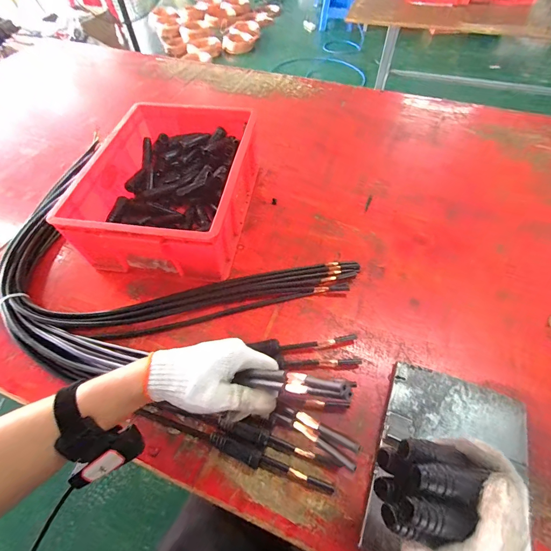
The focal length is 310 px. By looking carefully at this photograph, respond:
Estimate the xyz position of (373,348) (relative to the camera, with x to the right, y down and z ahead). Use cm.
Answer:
(17.1, 12.7, 53.6)

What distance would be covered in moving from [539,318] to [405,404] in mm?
322

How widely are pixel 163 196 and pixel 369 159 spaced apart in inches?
20.94

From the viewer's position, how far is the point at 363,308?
1.894ft

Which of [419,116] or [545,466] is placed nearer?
[545,466]

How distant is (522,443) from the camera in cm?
44.0

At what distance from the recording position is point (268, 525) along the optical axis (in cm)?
40.3

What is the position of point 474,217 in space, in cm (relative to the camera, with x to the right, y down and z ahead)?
(45.5, -13.4, 70.4)

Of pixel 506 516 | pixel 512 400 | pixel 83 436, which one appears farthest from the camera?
pixel 512 400

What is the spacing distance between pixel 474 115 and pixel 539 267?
1.927ft

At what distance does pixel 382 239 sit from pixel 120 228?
52.0 centimetres

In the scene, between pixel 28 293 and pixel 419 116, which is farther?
pixel 419 116

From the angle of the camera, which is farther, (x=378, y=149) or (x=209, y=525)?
(x=378, y=149)

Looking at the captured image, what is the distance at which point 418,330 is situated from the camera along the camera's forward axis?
1.818ft

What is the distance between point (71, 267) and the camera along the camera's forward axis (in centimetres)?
67.4

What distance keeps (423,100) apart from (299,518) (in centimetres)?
113.2

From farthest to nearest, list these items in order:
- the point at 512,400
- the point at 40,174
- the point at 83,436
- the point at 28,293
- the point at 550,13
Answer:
the point at 550,13
the point at 40,174
the point at 28,293
the point at 512,400
the point at 83,436

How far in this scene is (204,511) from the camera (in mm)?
443

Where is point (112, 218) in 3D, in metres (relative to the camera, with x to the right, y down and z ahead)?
(-0.348, -0.122, 0.658)

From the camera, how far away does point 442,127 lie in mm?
903

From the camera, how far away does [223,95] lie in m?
0.98

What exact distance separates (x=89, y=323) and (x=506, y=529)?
625mm

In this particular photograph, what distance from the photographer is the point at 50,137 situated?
871 mm
